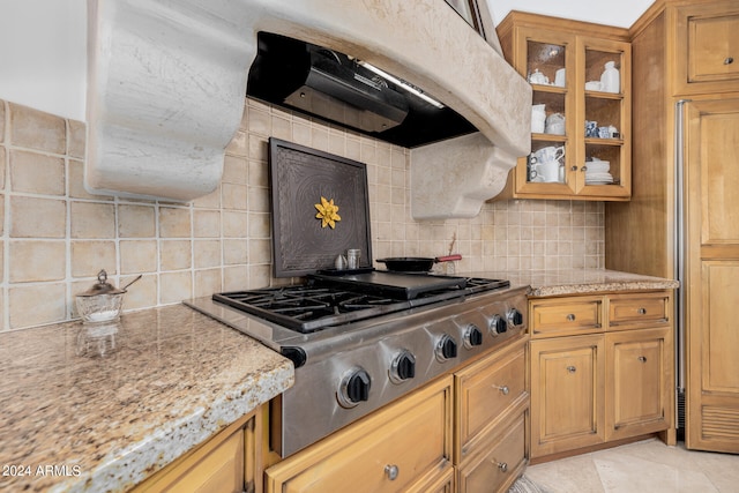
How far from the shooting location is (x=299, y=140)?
4.44 ft

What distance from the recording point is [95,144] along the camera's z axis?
0.71 metres

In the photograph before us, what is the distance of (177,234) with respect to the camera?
1.02 m

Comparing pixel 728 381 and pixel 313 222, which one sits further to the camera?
pixel 728 381

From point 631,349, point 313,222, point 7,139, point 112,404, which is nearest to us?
point 112,404

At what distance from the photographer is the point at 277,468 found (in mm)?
561

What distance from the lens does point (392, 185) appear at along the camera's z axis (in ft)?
5.78

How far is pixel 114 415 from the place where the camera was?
0.35 metres

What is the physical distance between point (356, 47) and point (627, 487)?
2.07m

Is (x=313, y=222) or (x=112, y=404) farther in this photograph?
(x=313, y=222)

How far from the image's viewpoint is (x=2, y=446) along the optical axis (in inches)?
11.6

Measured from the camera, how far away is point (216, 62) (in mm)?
723

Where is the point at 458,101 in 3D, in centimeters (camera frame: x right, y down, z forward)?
(32, -52, 115)

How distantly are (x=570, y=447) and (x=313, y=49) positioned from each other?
2048mm

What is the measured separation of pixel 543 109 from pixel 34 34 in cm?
224

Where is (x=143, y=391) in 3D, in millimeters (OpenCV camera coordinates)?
(-287, 185, 409)

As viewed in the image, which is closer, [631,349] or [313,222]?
[313,222]

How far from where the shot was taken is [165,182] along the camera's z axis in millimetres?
837

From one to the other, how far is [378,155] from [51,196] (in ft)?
4.20

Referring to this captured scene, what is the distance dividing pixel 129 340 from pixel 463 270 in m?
1.76

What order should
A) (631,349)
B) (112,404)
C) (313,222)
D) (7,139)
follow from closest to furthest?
(112,404), (7,139), (313,222), (631,349)

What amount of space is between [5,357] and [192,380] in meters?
0.39

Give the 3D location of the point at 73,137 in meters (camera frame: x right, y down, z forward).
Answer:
(-0.75, -0.28, 0.82)
